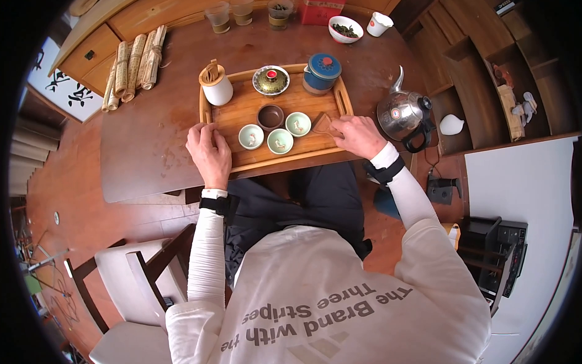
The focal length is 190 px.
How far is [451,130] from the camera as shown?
1195mm

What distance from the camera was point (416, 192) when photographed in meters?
0.33

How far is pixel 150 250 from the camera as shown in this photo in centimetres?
59.3

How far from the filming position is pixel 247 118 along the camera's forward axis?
16.90 inches

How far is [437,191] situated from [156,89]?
6.180 feet

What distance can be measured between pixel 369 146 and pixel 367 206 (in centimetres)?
89.3

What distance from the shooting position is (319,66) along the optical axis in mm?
351

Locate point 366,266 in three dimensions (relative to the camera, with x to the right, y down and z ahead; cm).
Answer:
(54.3, 60.5, 119.2)

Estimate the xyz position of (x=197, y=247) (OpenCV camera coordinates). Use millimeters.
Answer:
(-173, 119, 305)

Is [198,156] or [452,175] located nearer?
[198,156]

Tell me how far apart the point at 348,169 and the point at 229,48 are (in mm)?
539

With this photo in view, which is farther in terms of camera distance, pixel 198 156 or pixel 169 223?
pixel 169 223

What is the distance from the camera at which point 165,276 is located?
22.70 inches

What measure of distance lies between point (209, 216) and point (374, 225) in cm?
110.9

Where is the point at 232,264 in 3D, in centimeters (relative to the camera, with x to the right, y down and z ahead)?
(-17.7, 24.7, 51.3)

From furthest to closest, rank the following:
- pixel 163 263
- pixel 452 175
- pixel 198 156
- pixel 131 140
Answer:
pixel 452 175 > pixel 163 263 > pixel 131 140 > pixel 198 156

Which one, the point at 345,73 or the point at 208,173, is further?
the point at 345,73

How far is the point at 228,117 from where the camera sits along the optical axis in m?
0.43

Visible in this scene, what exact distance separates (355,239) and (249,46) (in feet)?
2.16

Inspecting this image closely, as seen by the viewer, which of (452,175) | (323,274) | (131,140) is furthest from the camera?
(452,175)

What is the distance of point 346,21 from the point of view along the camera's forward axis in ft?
1.49

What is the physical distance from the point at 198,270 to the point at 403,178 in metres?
0.43

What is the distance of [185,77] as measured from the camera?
43.4 centimetres
